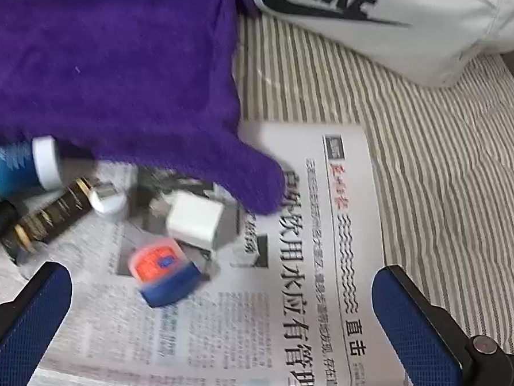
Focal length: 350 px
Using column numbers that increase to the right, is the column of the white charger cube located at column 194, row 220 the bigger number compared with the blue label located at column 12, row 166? yes
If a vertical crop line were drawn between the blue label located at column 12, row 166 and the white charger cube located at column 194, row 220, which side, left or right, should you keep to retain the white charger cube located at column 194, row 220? right
